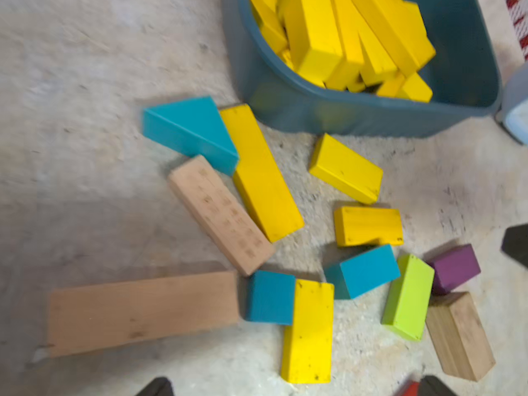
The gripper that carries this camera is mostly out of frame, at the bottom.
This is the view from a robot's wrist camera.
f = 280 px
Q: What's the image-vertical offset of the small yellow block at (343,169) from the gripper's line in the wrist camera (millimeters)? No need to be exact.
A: up: 30
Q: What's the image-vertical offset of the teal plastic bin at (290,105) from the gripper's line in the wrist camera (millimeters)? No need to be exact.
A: up: 75
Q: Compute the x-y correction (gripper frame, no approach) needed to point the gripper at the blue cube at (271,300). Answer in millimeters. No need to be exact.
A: left: 14, down: 27
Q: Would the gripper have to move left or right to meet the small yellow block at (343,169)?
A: right
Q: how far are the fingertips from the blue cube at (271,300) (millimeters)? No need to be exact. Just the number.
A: 83
